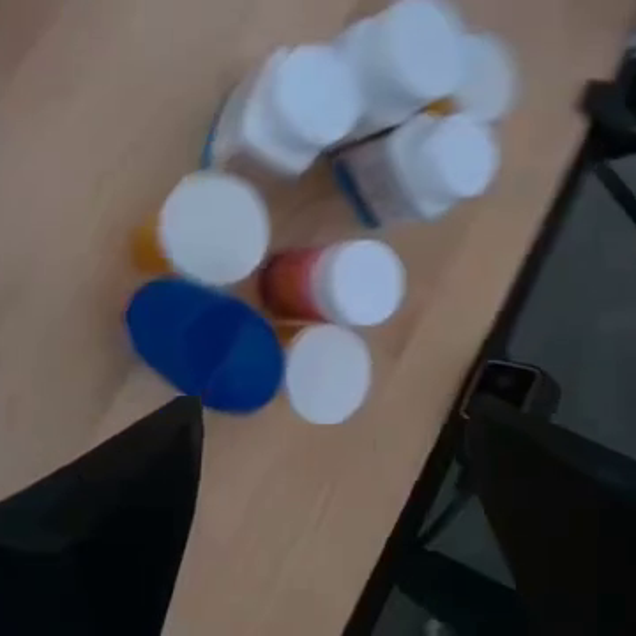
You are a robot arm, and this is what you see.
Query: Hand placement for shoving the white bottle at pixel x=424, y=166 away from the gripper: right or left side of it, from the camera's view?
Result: Left.
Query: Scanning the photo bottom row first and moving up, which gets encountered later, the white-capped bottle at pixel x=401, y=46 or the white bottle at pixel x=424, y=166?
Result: The white-capped bottle.
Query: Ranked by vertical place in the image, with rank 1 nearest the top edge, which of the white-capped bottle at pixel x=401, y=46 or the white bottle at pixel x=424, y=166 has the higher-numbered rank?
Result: The white bottle.
